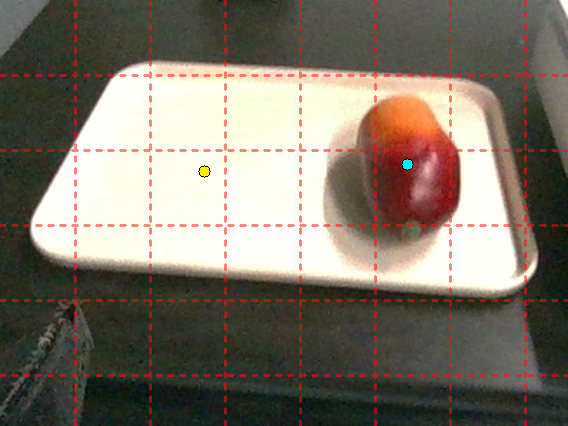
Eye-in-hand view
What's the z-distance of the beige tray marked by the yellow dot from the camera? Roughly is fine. Around 476 mm.
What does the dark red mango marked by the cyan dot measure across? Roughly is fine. About 59 mm, judging by the image.
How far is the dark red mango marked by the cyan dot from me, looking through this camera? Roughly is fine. About 402 mm.
